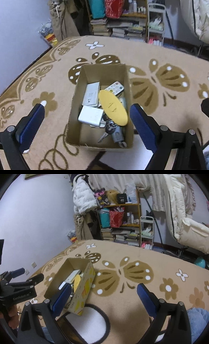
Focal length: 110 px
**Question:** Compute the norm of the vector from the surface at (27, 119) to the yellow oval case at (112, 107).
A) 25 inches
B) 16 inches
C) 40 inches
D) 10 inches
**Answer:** D

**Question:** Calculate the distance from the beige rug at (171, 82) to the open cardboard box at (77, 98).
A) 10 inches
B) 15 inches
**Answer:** B

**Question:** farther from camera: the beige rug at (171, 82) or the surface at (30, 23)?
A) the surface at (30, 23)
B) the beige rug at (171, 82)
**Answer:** A

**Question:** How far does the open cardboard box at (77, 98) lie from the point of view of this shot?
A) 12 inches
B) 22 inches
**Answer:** A

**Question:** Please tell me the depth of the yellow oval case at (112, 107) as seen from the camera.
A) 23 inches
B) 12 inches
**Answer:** B

